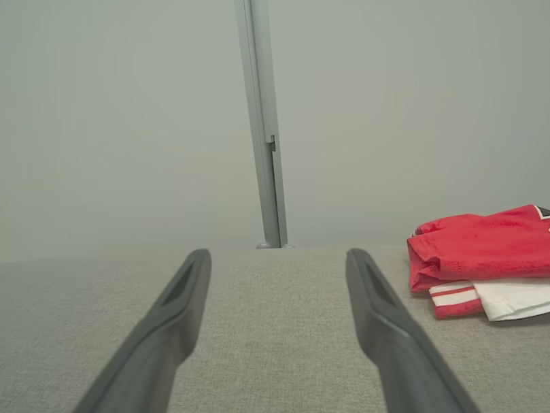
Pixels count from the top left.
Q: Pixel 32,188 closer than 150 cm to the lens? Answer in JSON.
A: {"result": true}
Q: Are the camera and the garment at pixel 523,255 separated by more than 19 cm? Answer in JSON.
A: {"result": true}
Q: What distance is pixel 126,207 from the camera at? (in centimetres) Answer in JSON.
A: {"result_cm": 87.6}
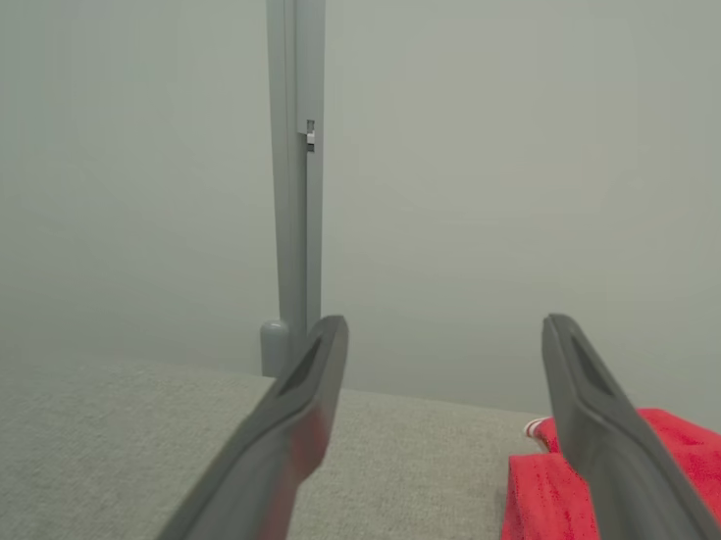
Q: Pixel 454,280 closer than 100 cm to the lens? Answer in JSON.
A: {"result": true}
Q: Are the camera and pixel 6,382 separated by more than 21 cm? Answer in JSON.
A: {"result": true}
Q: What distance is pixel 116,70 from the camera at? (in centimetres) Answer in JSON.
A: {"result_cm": 58.4}
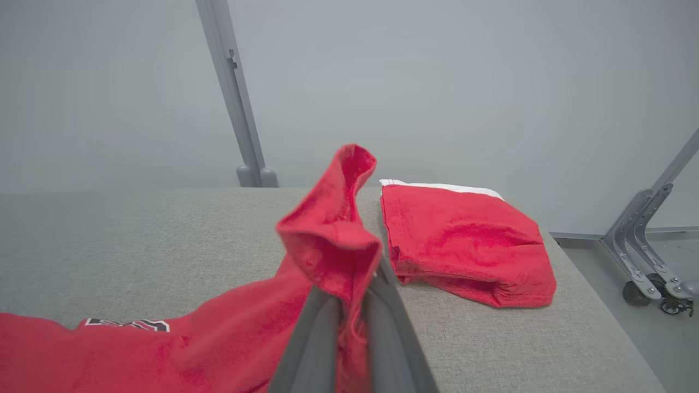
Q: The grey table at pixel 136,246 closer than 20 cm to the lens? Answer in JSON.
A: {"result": false}
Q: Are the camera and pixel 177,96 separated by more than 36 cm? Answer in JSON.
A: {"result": true}
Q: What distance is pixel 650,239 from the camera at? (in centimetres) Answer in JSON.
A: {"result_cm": 70.1}
